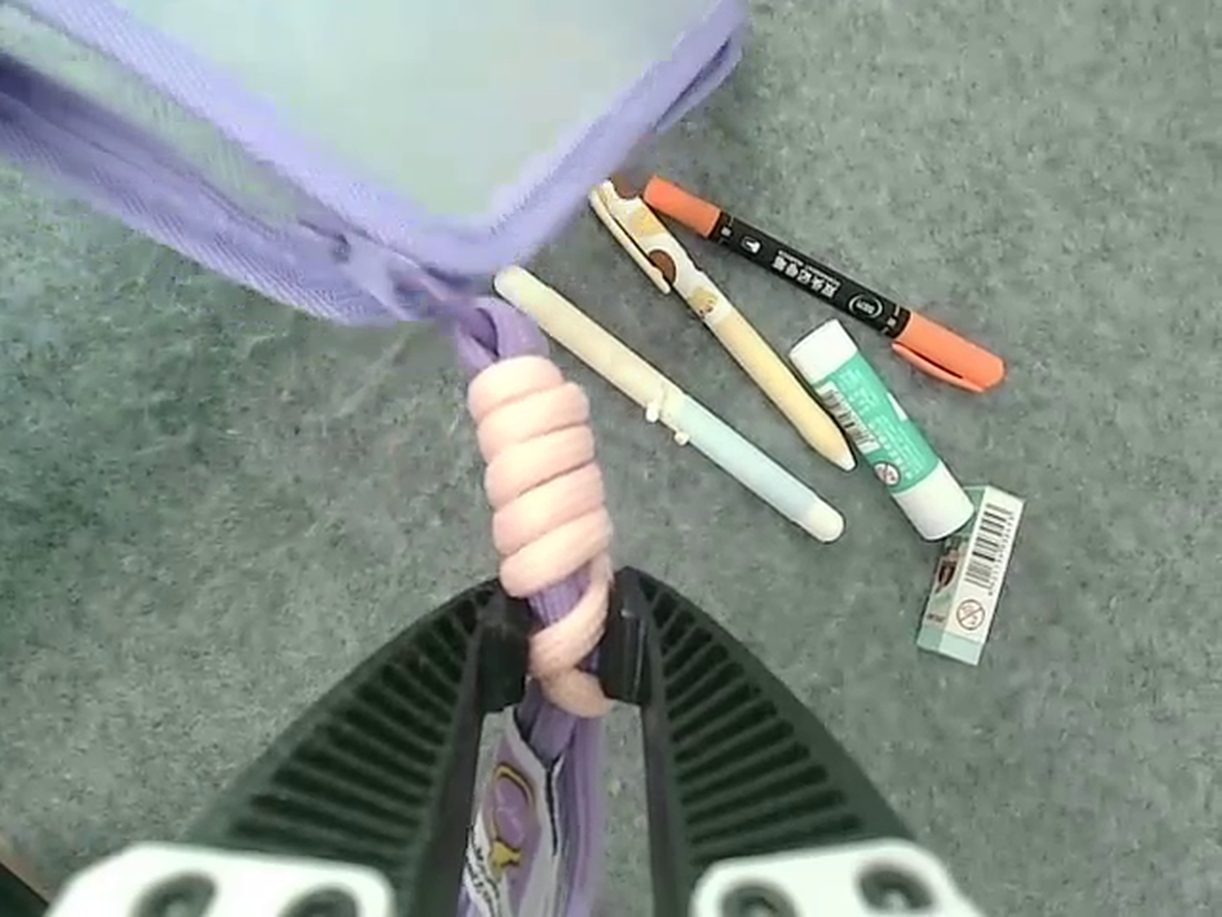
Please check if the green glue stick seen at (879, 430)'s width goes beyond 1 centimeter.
Yes
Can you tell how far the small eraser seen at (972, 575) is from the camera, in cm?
Maybe 28.8 centimeters.
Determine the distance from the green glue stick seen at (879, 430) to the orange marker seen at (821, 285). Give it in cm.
5.3 centimeters
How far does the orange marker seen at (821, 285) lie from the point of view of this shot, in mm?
It's 291 millimeters away.
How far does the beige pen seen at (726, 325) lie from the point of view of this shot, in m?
Approximately 0.284 meters.
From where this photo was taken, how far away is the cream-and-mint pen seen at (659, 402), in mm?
Around 276 millimeters.
